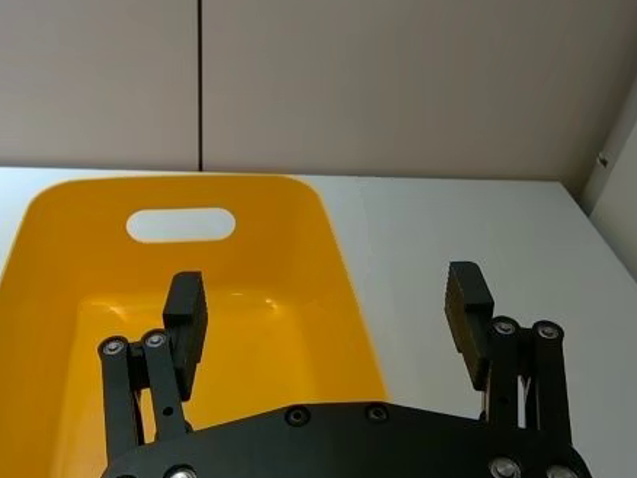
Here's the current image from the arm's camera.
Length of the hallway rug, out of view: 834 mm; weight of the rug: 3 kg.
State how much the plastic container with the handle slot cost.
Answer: Can't tell from the photo.
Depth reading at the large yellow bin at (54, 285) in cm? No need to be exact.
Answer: Depth: 41 cm.
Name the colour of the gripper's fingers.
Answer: The gripper's fingers are black.
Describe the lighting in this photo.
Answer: Fairly dim and soft, with a few small reflections.
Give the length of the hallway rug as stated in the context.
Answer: The hallway rug is stated to be 834 mm long.
